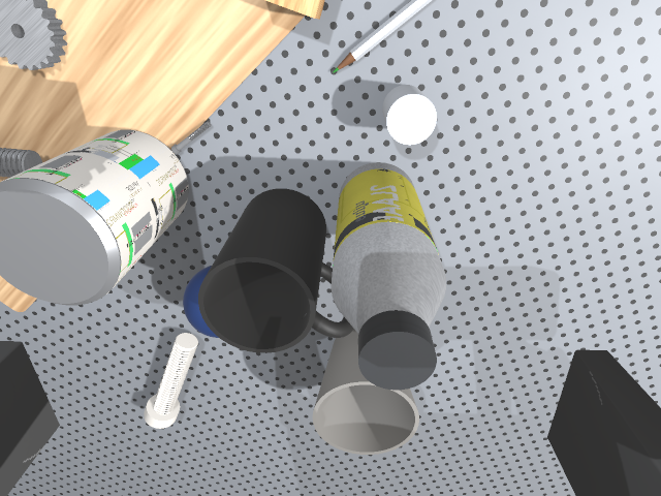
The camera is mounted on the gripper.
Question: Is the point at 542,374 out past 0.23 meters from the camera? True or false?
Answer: True

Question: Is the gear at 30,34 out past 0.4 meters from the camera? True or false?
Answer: False

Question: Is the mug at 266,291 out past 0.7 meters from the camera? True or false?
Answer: False

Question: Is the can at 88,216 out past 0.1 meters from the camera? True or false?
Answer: True

